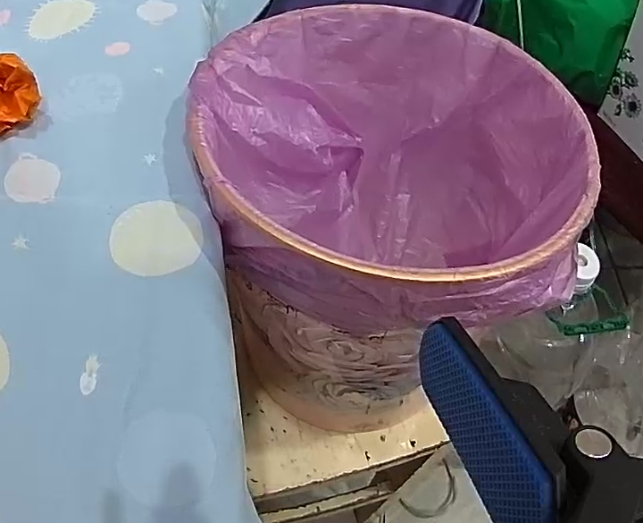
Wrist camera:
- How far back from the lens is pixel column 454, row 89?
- The depth is 0.395 metres.
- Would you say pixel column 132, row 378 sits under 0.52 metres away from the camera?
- Yes
